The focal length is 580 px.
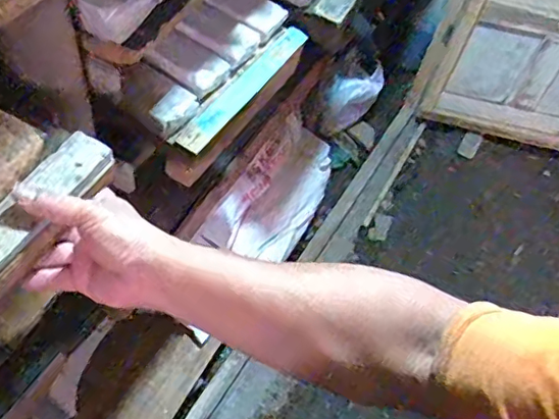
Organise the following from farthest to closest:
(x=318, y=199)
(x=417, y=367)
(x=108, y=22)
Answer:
(x=318, y=199)
(x=108, y=22)
(x=417, y=367)

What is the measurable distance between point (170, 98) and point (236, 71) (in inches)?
4.96

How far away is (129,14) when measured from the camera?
56.4 centimetres

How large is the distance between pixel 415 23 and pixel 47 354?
1265 millimetres

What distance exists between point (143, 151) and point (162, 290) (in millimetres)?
355

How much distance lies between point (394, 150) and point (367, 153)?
10.2 centimetres

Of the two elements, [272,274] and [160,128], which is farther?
[160,128]

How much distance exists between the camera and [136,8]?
0.565 m

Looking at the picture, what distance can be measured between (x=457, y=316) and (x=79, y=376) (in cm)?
104.3

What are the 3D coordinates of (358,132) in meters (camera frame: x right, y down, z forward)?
(0.244, -0.241, 1.799)

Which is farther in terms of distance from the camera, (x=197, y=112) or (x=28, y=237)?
(x=197, y=112)

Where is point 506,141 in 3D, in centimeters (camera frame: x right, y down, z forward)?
(74.9, -22.7, 195.4)

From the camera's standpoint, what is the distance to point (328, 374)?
43.4 cm

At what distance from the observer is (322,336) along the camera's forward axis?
16.95 inches

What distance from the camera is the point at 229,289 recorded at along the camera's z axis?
1.443 ft

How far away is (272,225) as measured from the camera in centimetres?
154.1

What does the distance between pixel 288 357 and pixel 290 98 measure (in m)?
1.138

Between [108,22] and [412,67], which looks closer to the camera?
[108,22]

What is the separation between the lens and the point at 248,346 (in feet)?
1.456

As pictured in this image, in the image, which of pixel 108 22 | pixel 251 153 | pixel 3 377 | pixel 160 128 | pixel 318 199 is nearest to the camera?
pixel 108 22

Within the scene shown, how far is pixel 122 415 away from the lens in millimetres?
1275

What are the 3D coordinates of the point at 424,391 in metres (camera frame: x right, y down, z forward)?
(0.101, 0.127, 0.415)

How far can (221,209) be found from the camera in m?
1.333
